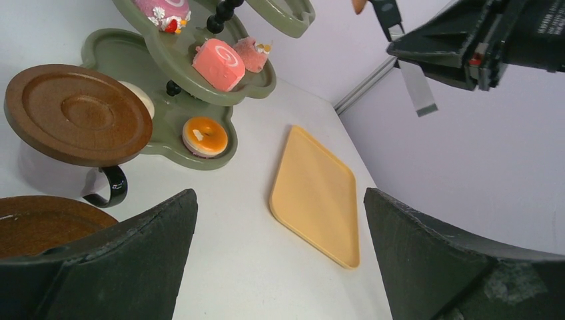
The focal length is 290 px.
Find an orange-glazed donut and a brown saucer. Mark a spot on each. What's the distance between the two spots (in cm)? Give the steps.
Orange-glazed donut: pixel (204, 136), depth ≈ 43.2 cm
Brown saucer: pixel (79, 117), depth ≈ 24.8 cm
Offset in the image plane ≈ 5.9 cm
Depth offset = 43.2 − 24.8 = 18.4 cm
Total distance = √(offset in the image plane² + depth offset²) = √(5.9² + 18.4²) = 19.3 cm
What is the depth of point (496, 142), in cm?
70.1
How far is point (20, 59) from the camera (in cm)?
34.5
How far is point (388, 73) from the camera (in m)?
0.938
